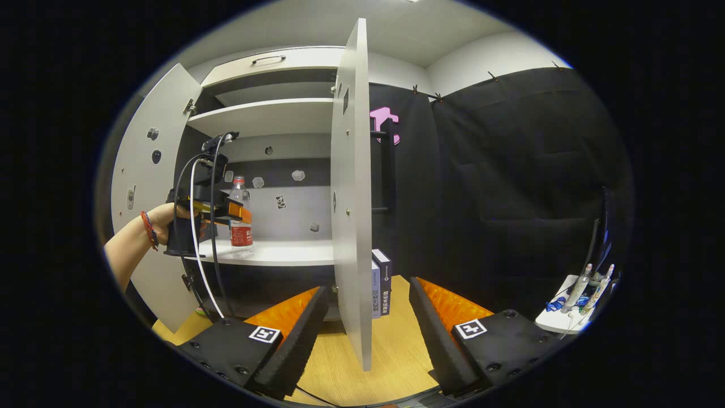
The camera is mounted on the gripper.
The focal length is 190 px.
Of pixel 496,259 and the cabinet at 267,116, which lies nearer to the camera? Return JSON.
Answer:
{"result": "cabinet at 267,116"}
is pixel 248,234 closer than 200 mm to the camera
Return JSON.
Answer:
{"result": false}
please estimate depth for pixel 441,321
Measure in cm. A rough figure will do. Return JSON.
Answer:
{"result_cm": 7}
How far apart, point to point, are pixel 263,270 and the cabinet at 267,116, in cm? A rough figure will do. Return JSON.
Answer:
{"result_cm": 64}
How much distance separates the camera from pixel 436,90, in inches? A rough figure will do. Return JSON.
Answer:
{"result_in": 41}
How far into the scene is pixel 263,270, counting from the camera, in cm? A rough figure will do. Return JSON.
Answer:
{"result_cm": 62}
